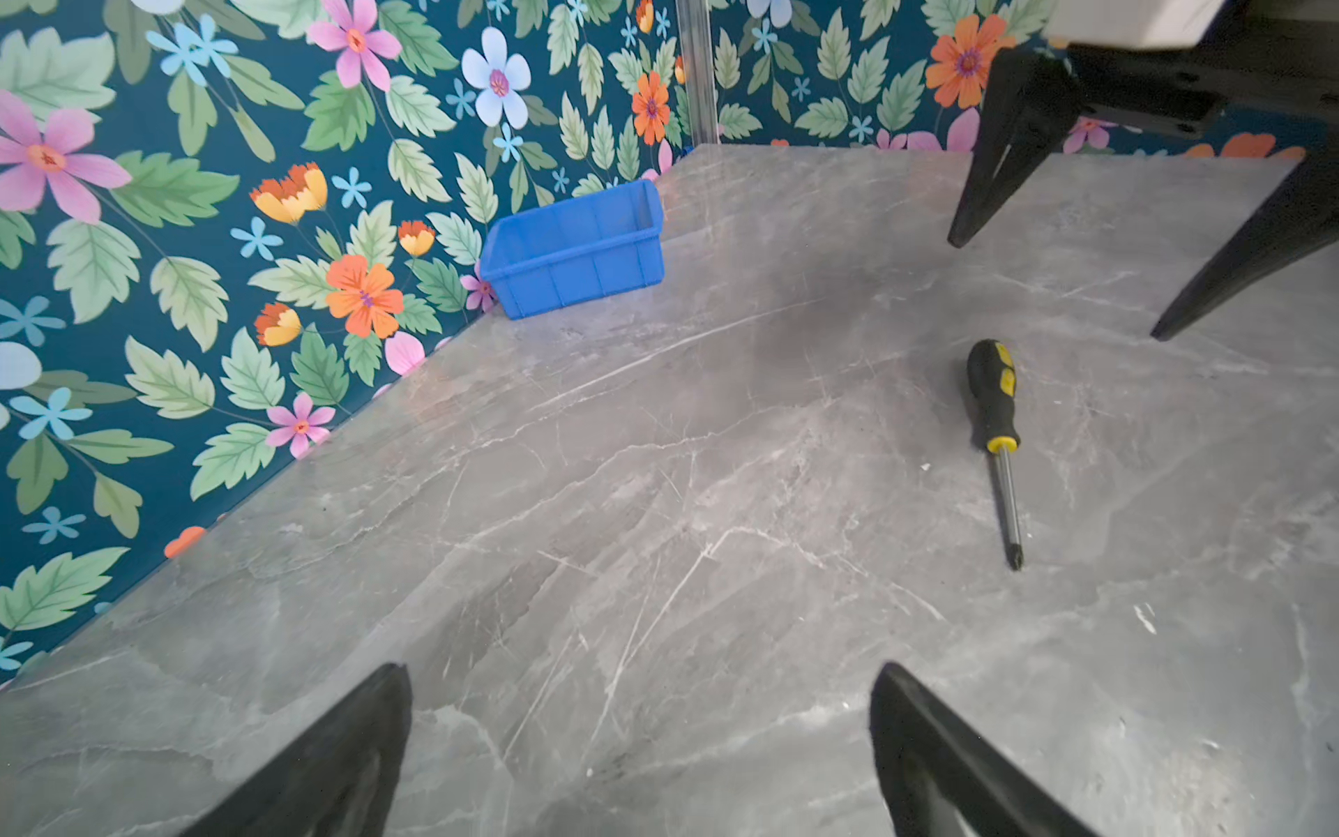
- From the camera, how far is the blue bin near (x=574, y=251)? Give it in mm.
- around 488 millimeters
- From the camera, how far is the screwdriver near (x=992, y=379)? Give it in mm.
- around 311 millimeters
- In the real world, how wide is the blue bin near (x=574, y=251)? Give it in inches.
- around 7.7 inches
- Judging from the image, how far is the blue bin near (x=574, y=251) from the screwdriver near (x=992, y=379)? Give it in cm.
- around 38.0 centimeters
